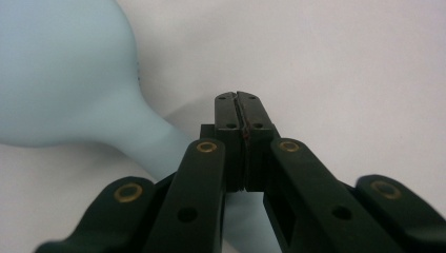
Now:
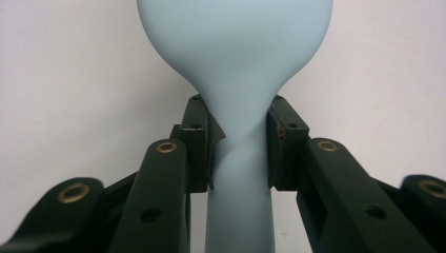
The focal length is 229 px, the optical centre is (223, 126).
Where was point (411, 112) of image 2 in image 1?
[442, 114]
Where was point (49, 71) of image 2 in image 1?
out of view
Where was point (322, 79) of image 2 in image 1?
[329, 75]
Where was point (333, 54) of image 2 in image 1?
[345, 37]
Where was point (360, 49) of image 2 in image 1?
[380, 28]
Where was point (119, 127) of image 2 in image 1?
[52, 159]
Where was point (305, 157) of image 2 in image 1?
on the gripper
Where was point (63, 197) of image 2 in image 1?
on the gripper
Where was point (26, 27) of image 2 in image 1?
out of view
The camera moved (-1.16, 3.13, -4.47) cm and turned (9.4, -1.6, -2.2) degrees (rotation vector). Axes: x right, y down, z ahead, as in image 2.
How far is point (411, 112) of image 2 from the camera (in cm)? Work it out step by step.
Same point in image 1: (442, 114)
Lens distortion: small
Corrected for the turn = (442, 114) rotated by (-9.4, 1.6, 2.2) degrees = (456, 161)
Shift in y = 161 − 112 = 49 px
Pixels from centre = 161 − 126 = 35 px
Depth = (focal length × move down − pixels from centre × move ahead) / shift = (229 × 3.13 − 35 × (-4.47)) / 49 = (716.77 − (-156.45)) / 49 = 873.22 / 49 = 17.8 cm
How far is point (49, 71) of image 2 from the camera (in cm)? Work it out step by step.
Same point in image 1: out of view, so can't triangulate
Depth ≈ 16.3 cm
